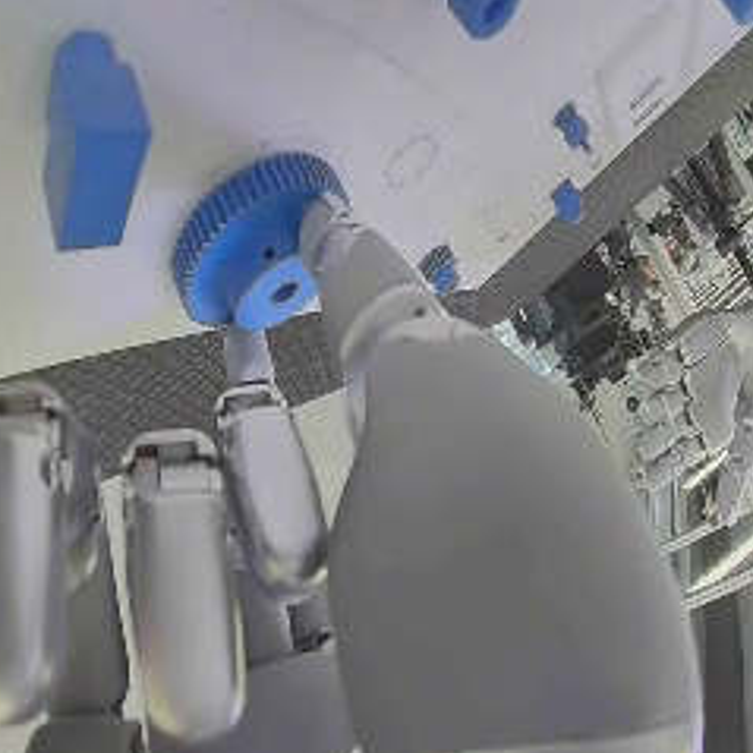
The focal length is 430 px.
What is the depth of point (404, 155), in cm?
14.5
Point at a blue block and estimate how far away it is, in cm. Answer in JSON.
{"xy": [96, 114], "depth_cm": 5.0}
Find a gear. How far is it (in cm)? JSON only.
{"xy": [237, 253], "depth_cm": 11.4}
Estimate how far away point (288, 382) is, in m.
0.300
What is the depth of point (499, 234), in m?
0.287
